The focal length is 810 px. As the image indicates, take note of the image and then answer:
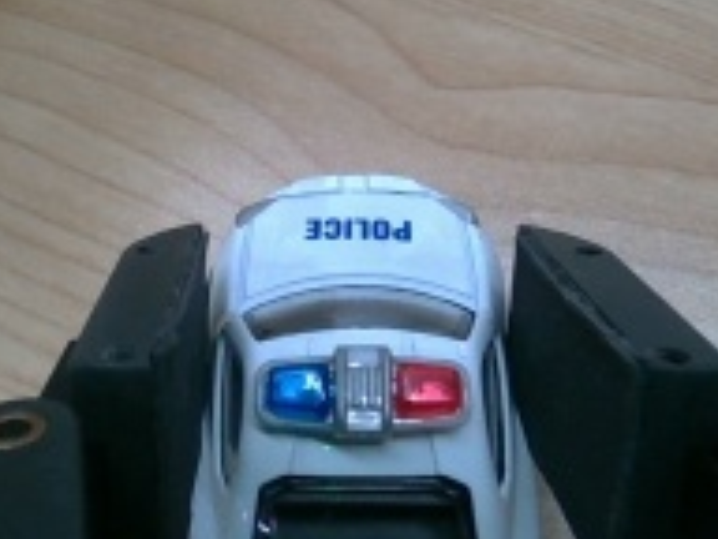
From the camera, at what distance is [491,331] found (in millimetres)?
96

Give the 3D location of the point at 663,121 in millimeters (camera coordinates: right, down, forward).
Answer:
(50, -24, 137)

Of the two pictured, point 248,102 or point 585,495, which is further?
point 248,102

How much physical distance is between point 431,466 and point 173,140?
0.265 feet

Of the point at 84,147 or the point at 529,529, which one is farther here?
the point at 84,147

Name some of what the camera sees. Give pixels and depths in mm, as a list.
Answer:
- white toy police car [360,454]: 85 mm

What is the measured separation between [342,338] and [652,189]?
6.9cm

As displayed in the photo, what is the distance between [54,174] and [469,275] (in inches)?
3.23

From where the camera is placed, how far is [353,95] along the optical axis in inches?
5.58

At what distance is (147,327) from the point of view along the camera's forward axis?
7.4 cm

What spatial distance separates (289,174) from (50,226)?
1.66 inches

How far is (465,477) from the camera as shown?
3.37 inches

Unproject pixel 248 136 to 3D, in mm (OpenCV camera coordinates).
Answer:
(-19, -23, 140)

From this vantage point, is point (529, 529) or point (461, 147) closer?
point (529, 529)

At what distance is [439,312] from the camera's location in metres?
0.092

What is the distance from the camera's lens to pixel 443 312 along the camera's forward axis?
9.2 centimetres

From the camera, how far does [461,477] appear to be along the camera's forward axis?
0.086 meters

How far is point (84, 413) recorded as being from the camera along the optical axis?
0.227ft
